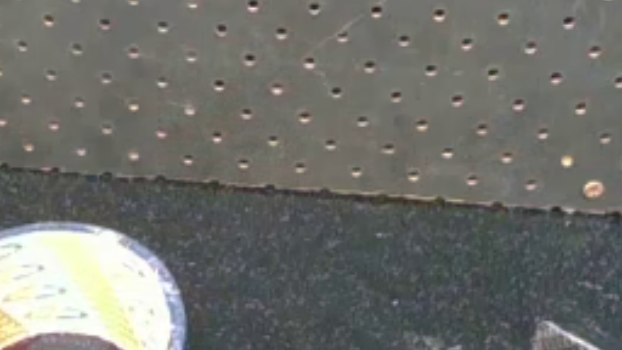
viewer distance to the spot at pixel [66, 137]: 14.4 inches
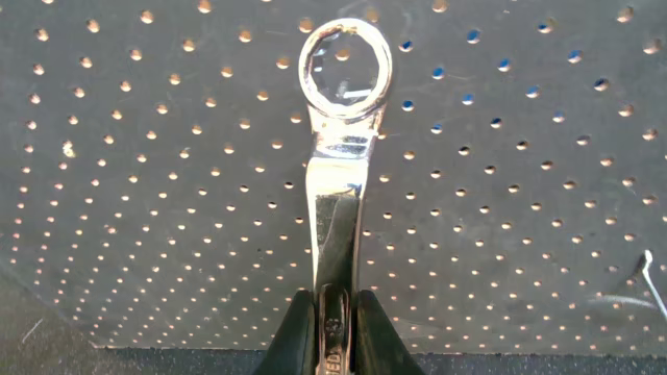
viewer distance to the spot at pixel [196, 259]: 9.2 inches
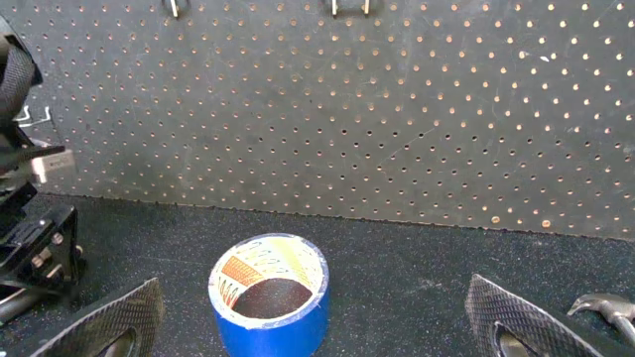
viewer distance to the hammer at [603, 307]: 10.2 inches
